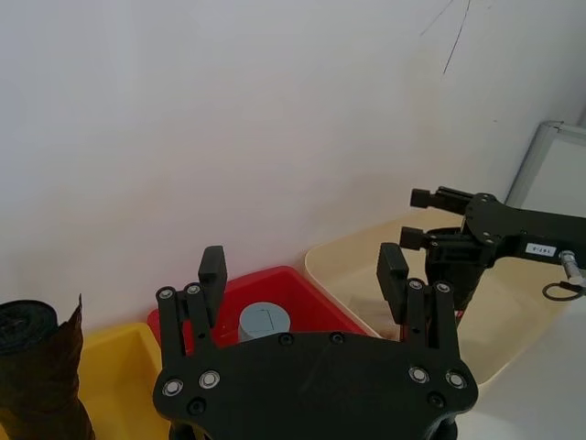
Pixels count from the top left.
### Find the depth of the spot at (x=374, y=416). Give it in centimeters. Number only.
9.0

### What's the distance to the spot at (x=157, y=44) from the camera position (centimeters)? Number only.
26.9

### How far is the spot at (x=146, y=150) to the spot at (x=403, y=186) (centimeters)? Number only.
39.4

### Can you tell me whether the spot at (x=326, y=67) or the spot at (x=51, y=173) is closer to the camera?
spot at (x=51, y=173)

### So which is further, the spot at (x=403, y=186) or the spot at (x=124, y=197)?
spot at (x=403, y=186)

